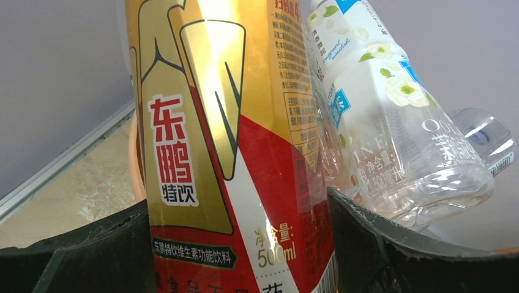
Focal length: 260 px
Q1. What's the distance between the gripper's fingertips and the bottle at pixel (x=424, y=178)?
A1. I'd put it at 9.2 cm.

